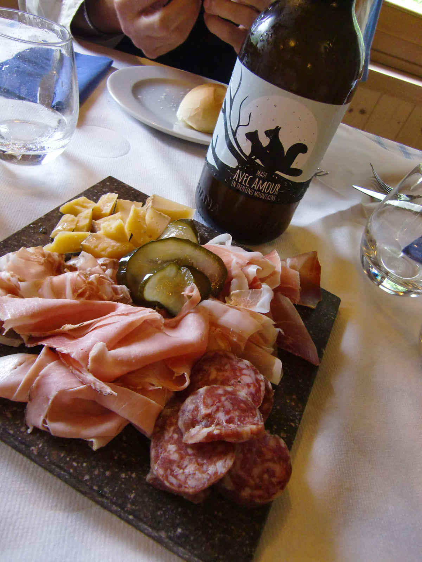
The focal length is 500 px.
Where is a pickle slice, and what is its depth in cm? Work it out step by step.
Location: (165, 255)
Edges: (119, 266), (223, 261)
Size in the image = √((223 - 119)² + (266 - 261)²) = 104 px
Physical size ≈ 7.7 cm
Depth = focal length · physical size / size in the image = 500 · 7.7 / 104 = 37.0 cm
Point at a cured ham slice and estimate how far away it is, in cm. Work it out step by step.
Location: (76, 288)
Edges: (19, 285), (128, 290)
Size in the image = √((128 - 19)² + (290 - 285)²) = 109 px
Physical size ≈ 7.4 cm
Depth = focal length · physical size / size in the image = 500 · 7.4 / 109 = 33.9 cm
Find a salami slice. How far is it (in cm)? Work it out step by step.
Location: (185, 457)
Edges: (154, 429), (216, 481)
Size in the image = √((216 - 154)² + (481 - 429)²) = 81 px
Physical size ≈ 4.5 cm
Depth = focal length · physical size / size in the image = 500 · 4.5 / 81 = 27.8 cm
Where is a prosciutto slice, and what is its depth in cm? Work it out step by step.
Location: (244, 337)
Edges: (203, 300), (282, 368)
Size in the image = √((282 - 203)² + (368 - 300)²) = 104 px
Physical size ≈ 7.2 cm
Depth = focal length · physical size / size in the image = 500 · 7.2 / 104 = 34.6 cm
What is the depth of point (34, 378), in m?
0.293
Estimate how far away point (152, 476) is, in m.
0.279
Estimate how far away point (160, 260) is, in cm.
36.4
